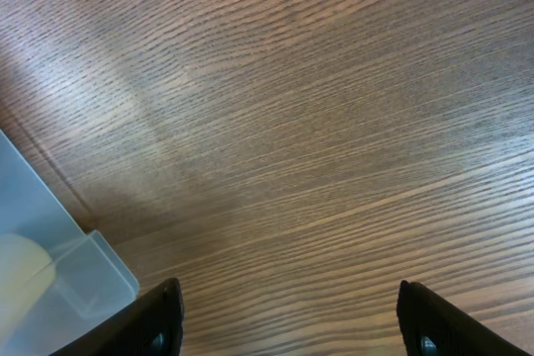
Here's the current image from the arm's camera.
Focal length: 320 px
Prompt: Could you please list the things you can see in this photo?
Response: There is a brown wood-grain surface, a translucent bluish-white container with a pale yellowish object in it, and two dark gripper fingers.

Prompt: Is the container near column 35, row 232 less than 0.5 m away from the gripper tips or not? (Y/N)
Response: Y

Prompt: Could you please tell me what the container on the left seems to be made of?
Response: It seems to be made of translucent plastic.

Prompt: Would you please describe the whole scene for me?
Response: The camera looks down at a brown surface with a striped wood grain, most of which is empty. At the left edge, a translucent bluish-white container is partly in view, with something pale and rounded in it. Two dark gripper fingers reach in from the bottom of the photo.

